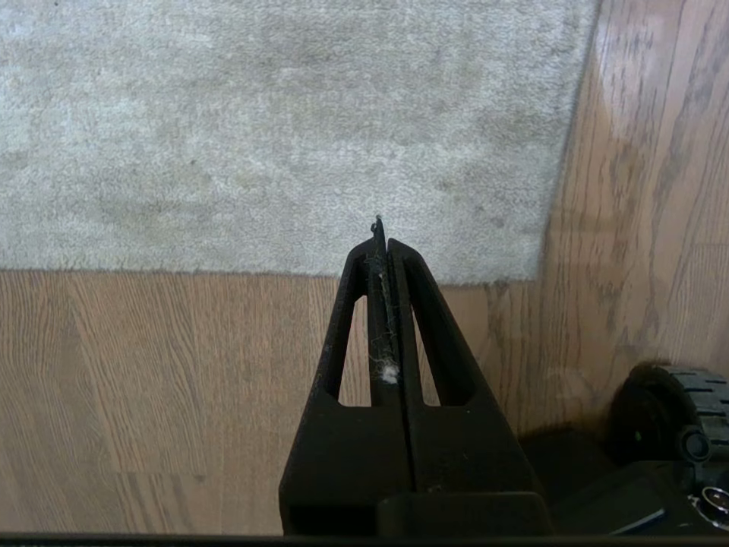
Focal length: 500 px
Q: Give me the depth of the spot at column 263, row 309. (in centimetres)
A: 51.5 cm
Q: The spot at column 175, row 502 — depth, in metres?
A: 0.628 m
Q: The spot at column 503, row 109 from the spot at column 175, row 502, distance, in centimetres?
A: 61.2 cm
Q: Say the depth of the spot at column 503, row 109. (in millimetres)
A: 429 mm
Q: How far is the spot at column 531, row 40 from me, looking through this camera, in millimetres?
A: 410 mm
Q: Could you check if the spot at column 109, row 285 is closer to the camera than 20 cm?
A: No
